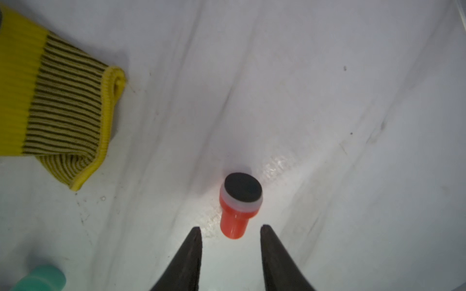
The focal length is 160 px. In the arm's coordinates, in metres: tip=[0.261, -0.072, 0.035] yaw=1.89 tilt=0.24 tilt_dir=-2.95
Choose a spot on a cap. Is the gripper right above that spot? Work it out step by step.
Cap: pixel (241, 188)
Where the gripper would land: (231, 226)
Gap right in the picture ≈ 0.007 m
Gap up in the picture ≈ 0.022 m
Picture right, in the arm's axes = (cos(yaw), sin(yaw)) = (cos(1.89), sin(1.89)) = (-0.314, 0.949)
Picture up, in the arm's axes = (-sin(yaw), cos(yaw)) = (-0.949, -0.314)
Move = gap right × picture right + gap up × picture up = 0.007 × (-0.314, 0.949) + 0.022 × (-0.949, -0.314) = (-0.023, 0.000) m
Goal = tip + move = (0.261, -0.072) + (-0.023, 0.000) = (0.238, -0.072) m
Length of the move = √((-0.023)² + 0.000²) = 0.023 m
Lined up (within 0.02 m)? 0.023 ≥ 0.02, so no
